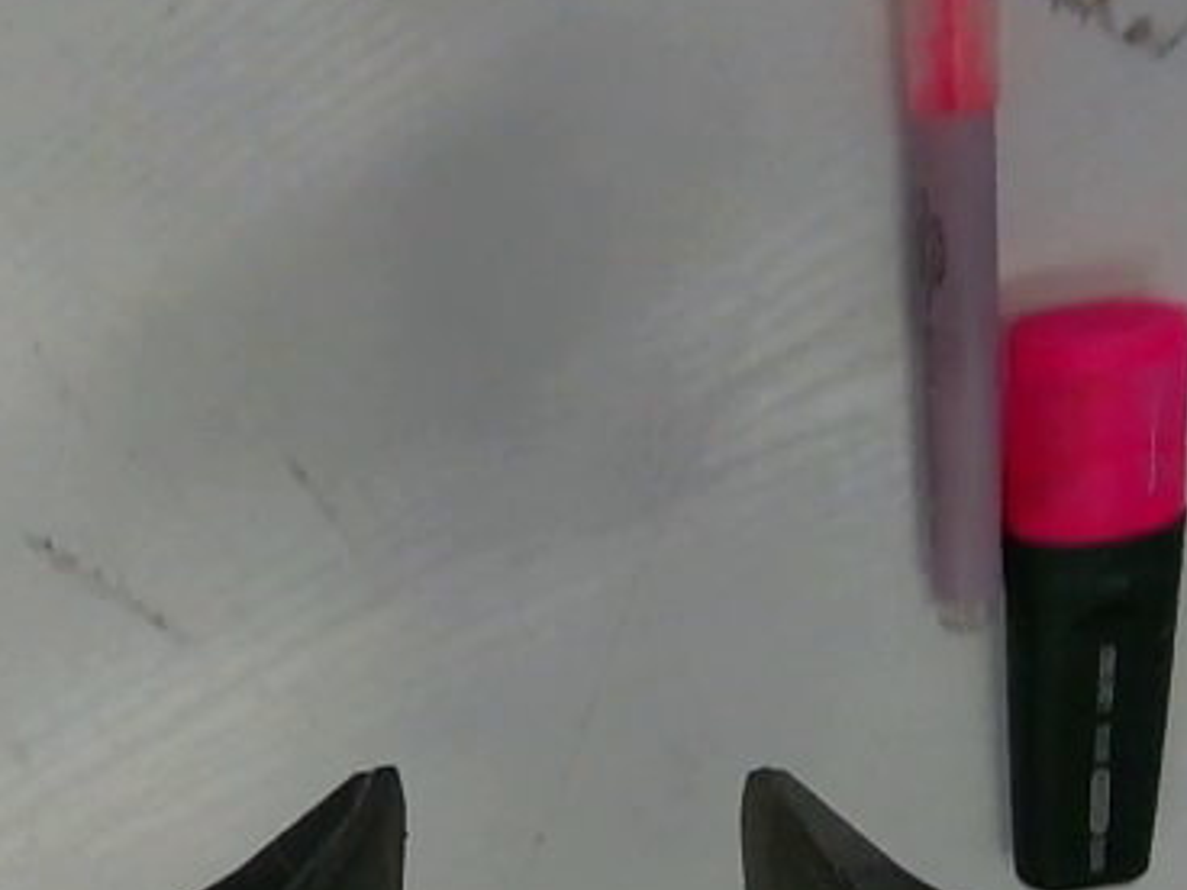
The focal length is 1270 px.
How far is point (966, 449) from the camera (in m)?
0.195
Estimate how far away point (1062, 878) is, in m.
0.226
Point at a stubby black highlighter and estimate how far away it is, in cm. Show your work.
Position in the image: (1104, 369)
Opposite edges: (1007, 593), (1178, 593)
Span in pixels = 1178 − 1007 = 171 px
True span ≈ 2.6 cm
Depth = focal length × true span / span in pixels = 1270 × 2.6 / 171 = 19.3 cm
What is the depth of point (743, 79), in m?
0.177
